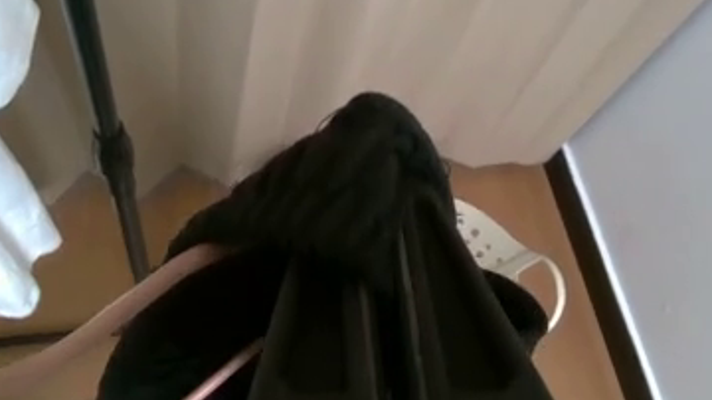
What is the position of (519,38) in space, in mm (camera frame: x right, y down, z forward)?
(301, -298, 1210)

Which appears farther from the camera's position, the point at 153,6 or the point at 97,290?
the point at 97,290

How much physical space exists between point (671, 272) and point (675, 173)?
0.200 meters

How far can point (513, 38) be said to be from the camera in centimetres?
120.7

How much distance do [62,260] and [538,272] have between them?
95.3cm

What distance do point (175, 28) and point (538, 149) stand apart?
3.302 ft

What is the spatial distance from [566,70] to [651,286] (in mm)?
489

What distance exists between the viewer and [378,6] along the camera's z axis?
3.456 ft

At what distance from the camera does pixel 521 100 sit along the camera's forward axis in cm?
142.4

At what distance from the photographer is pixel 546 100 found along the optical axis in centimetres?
144.5

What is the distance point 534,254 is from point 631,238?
1.142 feet

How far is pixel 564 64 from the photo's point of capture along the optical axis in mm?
1321

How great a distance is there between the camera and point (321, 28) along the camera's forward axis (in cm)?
107.6

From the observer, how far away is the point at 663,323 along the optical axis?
133.9 cm

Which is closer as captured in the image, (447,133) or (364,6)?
(364,6)

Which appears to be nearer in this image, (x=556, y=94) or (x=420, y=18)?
(x=420, y=18)

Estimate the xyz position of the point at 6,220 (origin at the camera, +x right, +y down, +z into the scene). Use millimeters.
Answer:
(-426, 25, 759)

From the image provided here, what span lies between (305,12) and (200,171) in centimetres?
54.7

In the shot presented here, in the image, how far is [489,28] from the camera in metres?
1.167

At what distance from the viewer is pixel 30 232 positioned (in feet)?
2.702

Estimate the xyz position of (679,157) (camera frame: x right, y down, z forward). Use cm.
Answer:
(64.8, -8.5, 131.9)
